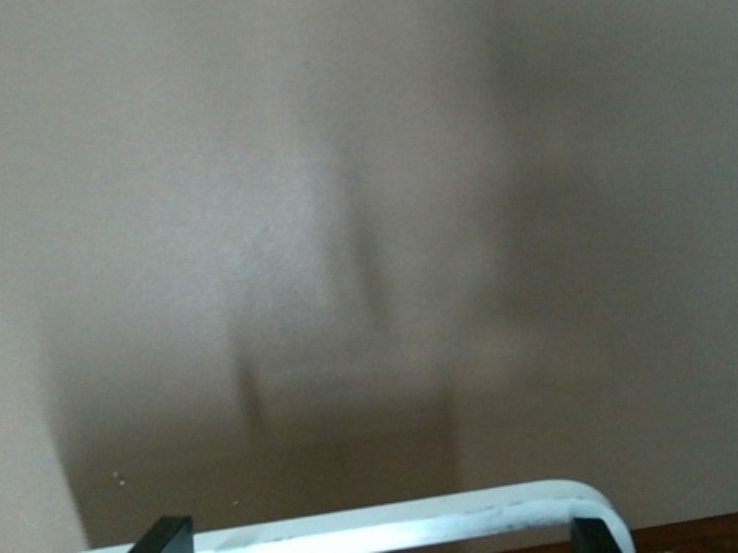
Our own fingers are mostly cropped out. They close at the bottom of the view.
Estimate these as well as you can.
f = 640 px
* **the handle at [388, 530] depth from viewpoint (cm):** 16
